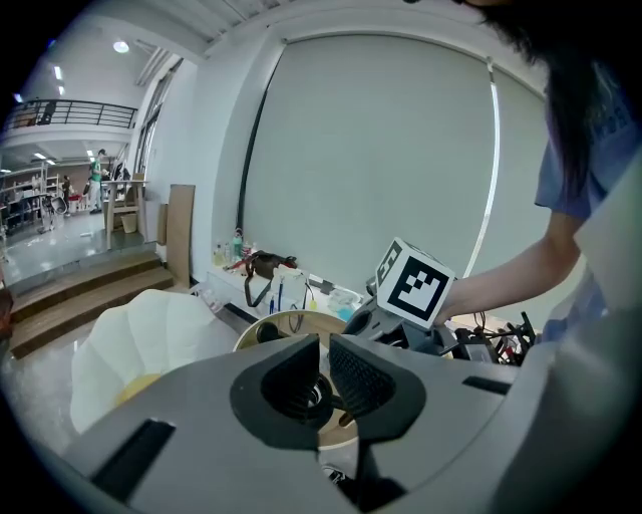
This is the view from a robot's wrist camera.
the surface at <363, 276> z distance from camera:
954 millimetres
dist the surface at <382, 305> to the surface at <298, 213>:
960 millimetres
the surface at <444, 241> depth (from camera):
739 millimetres
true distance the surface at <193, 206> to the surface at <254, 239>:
647 millimetres
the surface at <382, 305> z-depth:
141 millimetres
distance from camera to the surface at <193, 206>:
1036 millimetres
